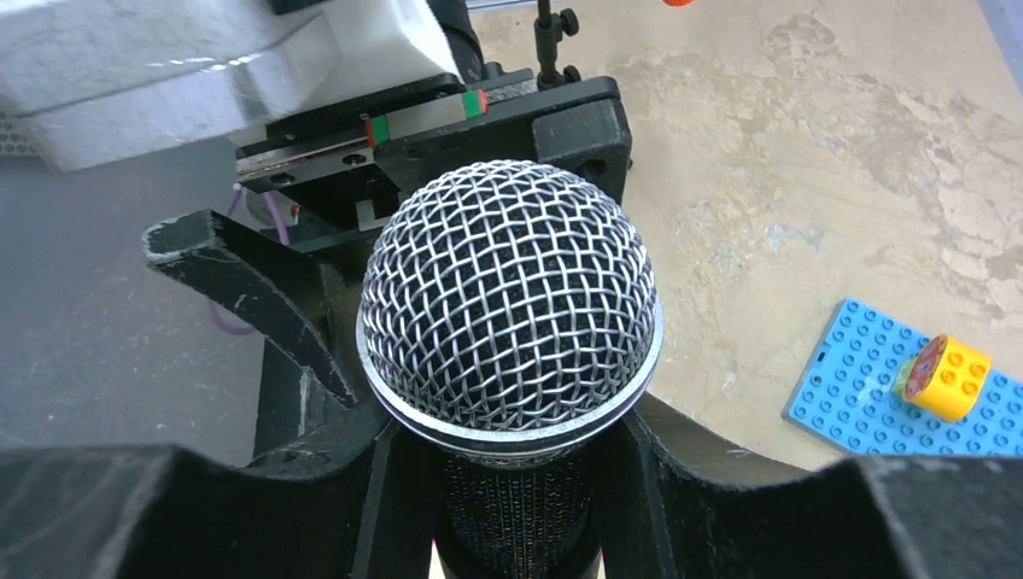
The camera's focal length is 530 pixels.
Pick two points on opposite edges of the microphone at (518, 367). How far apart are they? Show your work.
Real span: about 4.9 cm
Edge pixels: (362, 302), (624, 412)
Apparent span = sqrt((624 - 362)^2 + (412 - 302)^2) = 284 px
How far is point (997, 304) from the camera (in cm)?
48.3
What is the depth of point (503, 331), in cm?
7.9
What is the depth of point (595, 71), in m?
0.613
